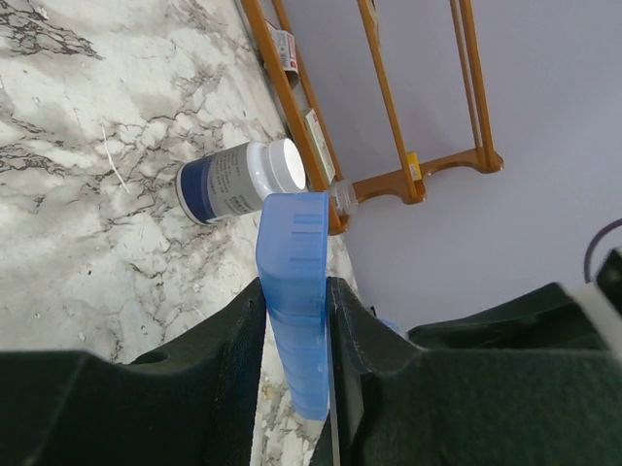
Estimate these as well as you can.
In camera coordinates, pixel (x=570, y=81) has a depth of 26 inches.
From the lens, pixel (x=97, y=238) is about 8 inches away.
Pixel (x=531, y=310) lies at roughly 11 inches from the camera.
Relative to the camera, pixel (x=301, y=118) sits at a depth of 22 inches.
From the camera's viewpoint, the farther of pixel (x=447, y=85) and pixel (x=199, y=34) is pixel (x=447, y=85).
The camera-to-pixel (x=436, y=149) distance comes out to 29 inches.
